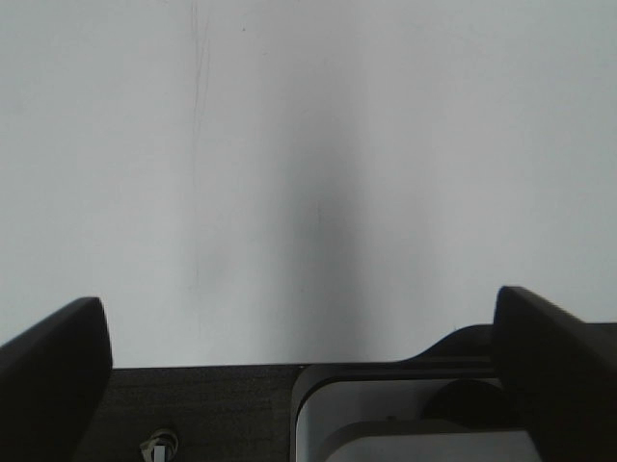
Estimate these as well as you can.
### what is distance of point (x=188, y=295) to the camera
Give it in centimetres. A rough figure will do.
32cm

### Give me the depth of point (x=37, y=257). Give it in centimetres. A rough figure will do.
32cm

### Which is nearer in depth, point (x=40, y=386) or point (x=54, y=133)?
point (x=40, y=386)

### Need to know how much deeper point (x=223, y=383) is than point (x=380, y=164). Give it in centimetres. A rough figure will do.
72cm

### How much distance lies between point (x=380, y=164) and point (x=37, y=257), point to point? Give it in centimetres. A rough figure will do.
24cm

